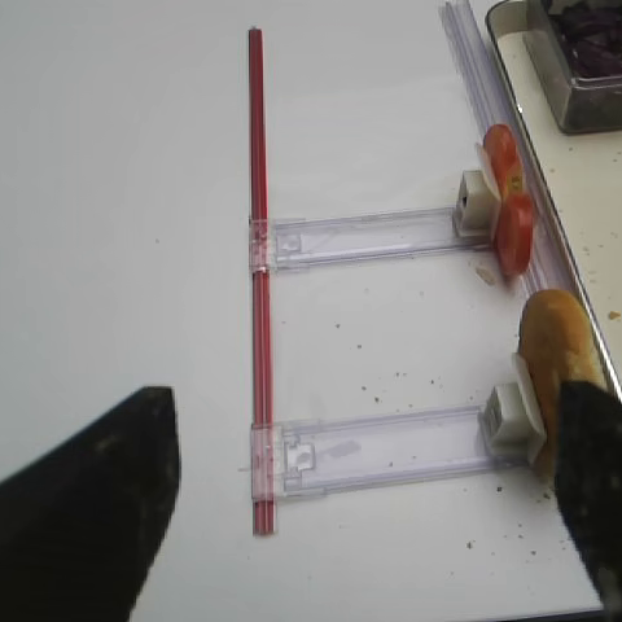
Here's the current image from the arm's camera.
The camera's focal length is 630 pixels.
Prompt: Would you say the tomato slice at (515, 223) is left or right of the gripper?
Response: right

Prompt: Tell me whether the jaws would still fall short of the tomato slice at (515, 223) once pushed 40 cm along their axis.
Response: nope

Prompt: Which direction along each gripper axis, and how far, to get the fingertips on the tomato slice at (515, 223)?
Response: right: 8.5 cm, down: 2.8 cm, forward: 23.4 cm

